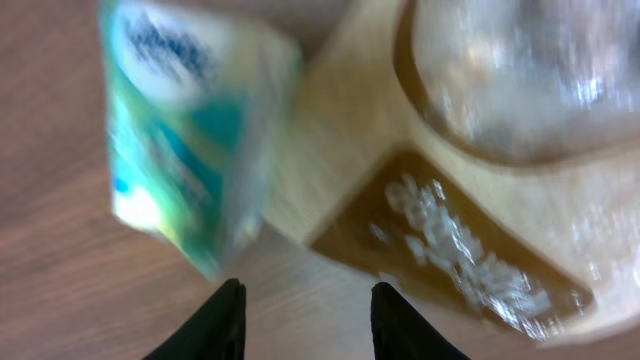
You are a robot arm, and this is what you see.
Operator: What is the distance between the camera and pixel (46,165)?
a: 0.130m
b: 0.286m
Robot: a: 0.130m
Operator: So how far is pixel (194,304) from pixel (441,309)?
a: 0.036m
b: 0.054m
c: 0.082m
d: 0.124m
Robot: d: 0.124m
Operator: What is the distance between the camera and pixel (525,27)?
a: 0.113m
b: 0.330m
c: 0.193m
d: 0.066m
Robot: a: 0.113m
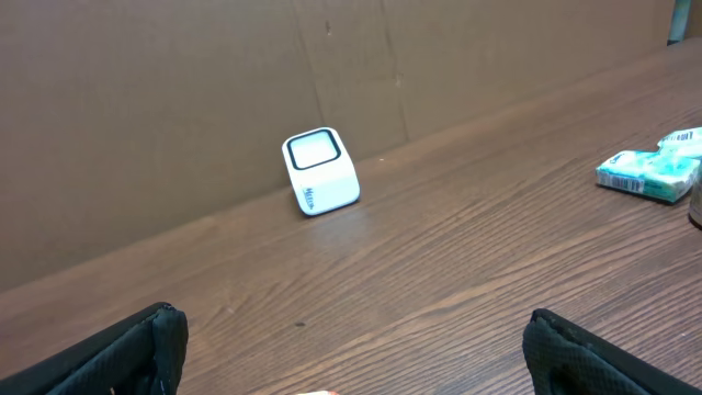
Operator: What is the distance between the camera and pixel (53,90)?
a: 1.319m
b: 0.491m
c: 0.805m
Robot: b: 0.491m
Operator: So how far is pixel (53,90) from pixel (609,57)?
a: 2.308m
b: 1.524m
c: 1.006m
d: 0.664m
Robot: c: 1.006m
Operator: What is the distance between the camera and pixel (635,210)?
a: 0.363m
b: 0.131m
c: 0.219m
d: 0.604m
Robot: a: 0.363m
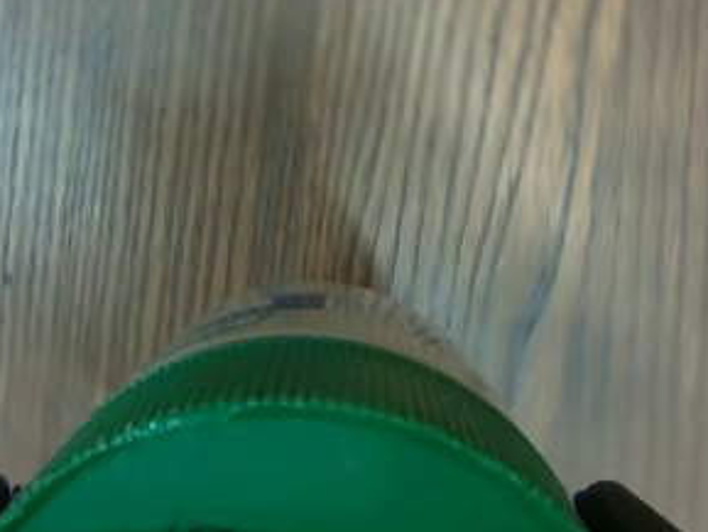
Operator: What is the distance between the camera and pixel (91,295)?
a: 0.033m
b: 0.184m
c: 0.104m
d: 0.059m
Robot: b: 0.184m
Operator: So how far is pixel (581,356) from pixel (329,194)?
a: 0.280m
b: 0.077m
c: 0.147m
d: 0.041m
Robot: b: 0.077m
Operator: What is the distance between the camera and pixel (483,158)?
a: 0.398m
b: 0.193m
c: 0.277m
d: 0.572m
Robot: b: 0.193m
